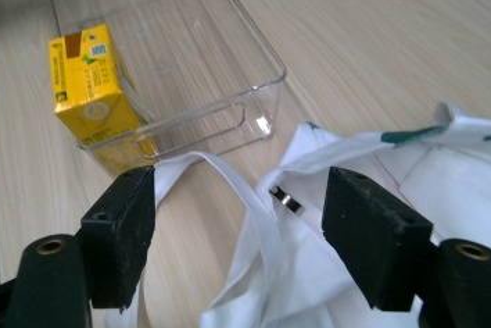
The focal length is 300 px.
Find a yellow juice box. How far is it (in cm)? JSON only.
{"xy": [95, 111], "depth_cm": 17.7}
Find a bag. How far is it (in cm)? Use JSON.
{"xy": [291, 291], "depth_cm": 18.4}
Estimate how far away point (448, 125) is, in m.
0.18
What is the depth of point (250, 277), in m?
0.18
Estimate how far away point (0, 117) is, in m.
0.32
